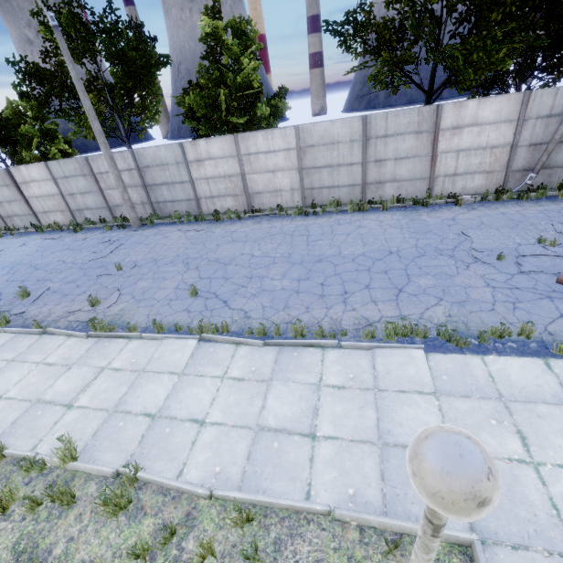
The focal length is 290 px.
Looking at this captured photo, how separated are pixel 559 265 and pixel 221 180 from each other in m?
13.5

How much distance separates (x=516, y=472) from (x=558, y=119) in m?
13.5

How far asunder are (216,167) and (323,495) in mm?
14342

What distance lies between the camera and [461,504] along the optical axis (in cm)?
101

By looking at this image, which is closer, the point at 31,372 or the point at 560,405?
the point at 560,405

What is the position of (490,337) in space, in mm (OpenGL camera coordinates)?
(4267, -1151, -6029)

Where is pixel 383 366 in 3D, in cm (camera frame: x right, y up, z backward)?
(197, -166, -568)

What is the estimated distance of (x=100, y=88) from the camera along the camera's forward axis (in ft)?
64.7

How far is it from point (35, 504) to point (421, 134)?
51.7 feet

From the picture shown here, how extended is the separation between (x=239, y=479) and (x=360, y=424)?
2.08m

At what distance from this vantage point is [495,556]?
330cm

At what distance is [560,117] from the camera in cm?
1117

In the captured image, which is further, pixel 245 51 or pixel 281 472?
pixel 245 51

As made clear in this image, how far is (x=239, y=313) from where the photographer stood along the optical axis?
793 centimetres

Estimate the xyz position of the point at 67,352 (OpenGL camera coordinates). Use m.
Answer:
(-5.55, -1.83, -7.48)

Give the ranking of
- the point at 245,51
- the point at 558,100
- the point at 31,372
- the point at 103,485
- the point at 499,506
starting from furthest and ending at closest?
the point at 245,51 → the point at 558,100 → the point at 31,372 → the point at 103,485 → the point at 499,506

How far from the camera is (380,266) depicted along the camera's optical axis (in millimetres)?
9012

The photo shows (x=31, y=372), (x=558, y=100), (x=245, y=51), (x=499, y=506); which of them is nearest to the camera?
(x=499, y=506)

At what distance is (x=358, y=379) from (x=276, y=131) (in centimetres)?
1176

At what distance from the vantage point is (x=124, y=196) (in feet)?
49.2

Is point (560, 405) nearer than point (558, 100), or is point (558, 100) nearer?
point (560, 405)

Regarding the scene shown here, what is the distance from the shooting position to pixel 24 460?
4762 millimetres

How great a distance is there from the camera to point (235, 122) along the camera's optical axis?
48.1ft
